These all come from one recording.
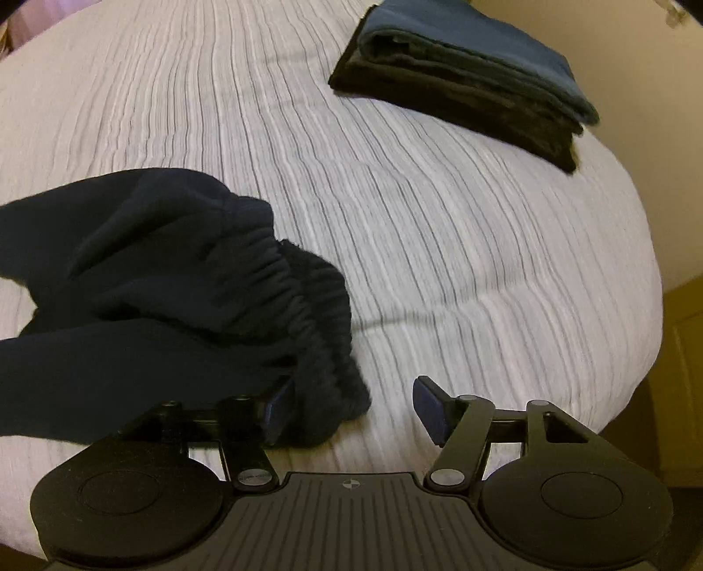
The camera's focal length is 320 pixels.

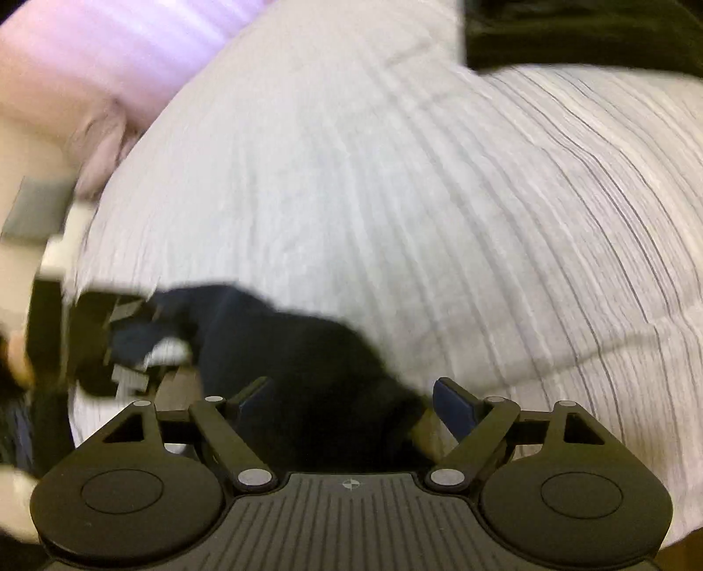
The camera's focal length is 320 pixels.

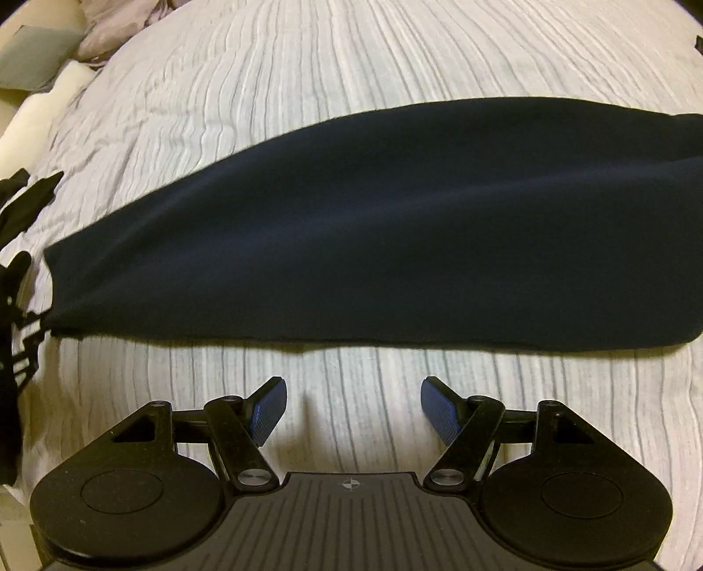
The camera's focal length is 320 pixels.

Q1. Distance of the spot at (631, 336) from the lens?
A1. around 15.1 cm

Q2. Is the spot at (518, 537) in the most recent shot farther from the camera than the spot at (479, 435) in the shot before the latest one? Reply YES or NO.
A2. NO

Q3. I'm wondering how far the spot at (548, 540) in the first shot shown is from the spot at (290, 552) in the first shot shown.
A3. around 4.2 cm

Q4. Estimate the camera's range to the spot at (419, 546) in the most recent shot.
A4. around 4.5 cm

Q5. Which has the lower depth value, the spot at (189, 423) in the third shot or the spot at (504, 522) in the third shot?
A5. the spot at (504, 522) in the third shot

